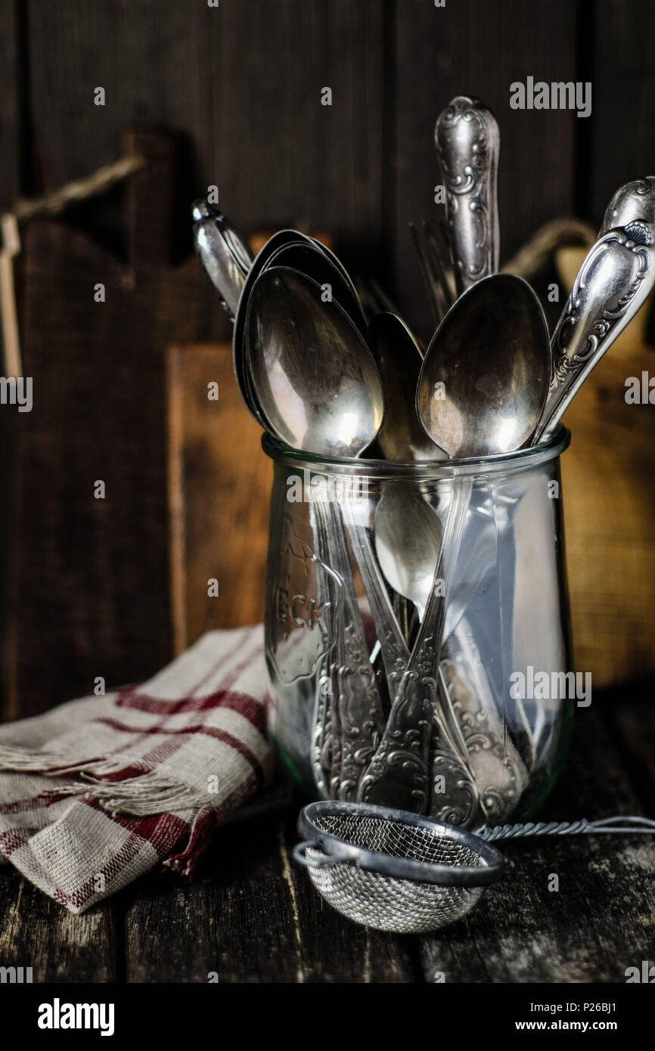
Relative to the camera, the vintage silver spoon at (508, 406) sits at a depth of 586 mm.
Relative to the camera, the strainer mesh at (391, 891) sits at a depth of 553 mm.
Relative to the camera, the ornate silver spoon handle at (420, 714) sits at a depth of 590 mm.
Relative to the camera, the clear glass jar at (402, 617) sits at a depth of 606 mm.
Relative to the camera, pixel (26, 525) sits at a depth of 824 mm.
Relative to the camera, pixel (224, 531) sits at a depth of 809 mm.
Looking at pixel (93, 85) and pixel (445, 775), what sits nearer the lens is pixel (445, 775).
